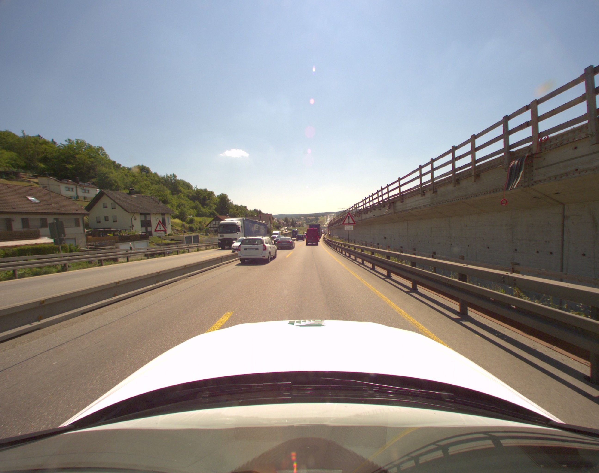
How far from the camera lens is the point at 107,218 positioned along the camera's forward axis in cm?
4816

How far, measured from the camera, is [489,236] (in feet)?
30.4

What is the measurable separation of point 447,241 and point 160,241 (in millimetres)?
55832

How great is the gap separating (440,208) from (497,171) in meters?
3.87

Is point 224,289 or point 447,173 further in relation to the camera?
point 447,173

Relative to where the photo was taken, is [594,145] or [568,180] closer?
[594,145]

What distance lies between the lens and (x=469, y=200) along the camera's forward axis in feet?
29.5

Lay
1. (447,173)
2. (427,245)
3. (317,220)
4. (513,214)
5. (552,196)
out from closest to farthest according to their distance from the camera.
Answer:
1. (552,196)
2. (513,214)
3. (447,173)
4. (427,245)
5. (317,220)

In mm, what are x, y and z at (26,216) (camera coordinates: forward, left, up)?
(26875, 33204, 2217)

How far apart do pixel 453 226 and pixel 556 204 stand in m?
4.73

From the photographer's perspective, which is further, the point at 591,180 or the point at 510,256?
the point at 510,256

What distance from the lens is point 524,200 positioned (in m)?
7.29

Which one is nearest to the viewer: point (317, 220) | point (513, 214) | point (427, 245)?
point (513, 214)

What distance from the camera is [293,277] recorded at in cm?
830

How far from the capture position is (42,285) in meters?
8.00

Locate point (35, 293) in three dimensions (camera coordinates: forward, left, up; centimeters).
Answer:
(663, 791, -171)

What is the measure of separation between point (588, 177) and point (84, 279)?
16117 mm

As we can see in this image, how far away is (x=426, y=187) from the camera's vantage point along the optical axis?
11992 millimetres

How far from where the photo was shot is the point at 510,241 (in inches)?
328

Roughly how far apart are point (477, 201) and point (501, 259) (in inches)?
95.7

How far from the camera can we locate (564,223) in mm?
6565

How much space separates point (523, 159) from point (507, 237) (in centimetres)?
325

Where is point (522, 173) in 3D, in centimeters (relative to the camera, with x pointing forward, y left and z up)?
(669, -654, 181)
